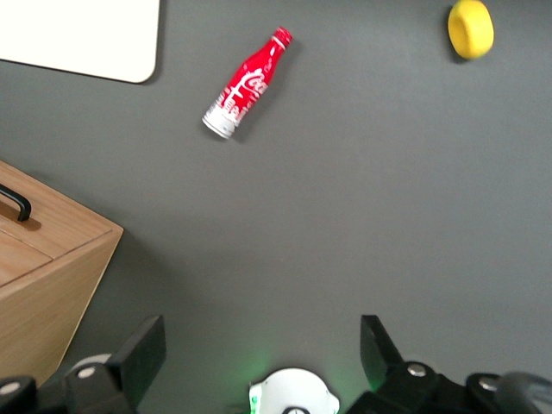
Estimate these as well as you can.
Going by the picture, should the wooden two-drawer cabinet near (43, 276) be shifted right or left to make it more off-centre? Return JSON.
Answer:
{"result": "left"}
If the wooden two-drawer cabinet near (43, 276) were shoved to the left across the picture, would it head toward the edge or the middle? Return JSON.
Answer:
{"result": "the edge"}
